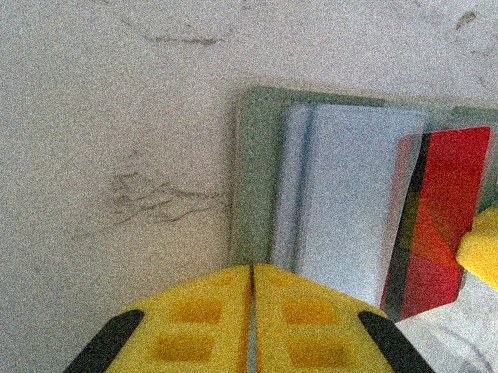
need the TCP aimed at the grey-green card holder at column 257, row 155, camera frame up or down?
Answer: Up.
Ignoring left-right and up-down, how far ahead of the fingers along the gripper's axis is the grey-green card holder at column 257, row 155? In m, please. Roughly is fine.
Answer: ~0.01 m.
